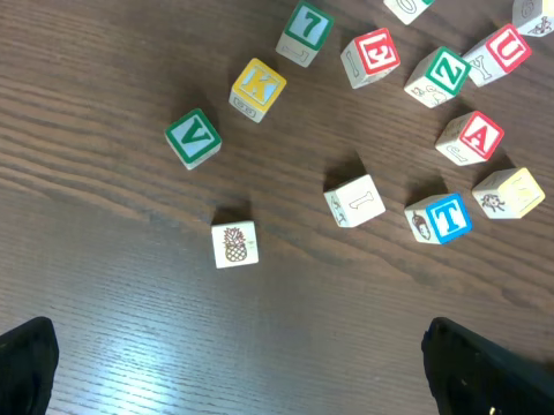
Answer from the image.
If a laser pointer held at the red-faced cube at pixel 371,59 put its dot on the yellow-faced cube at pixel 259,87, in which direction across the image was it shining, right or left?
left
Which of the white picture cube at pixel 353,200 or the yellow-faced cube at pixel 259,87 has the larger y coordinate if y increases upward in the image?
the yellow-faced cube
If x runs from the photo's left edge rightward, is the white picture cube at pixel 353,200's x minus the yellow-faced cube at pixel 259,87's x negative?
no
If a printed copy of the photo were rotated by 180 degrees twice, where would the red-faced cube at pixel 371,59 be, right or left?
right
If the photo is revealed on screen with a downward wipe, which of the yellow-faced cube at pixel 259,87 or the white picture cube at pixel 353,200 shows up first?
the yellow-faced cube
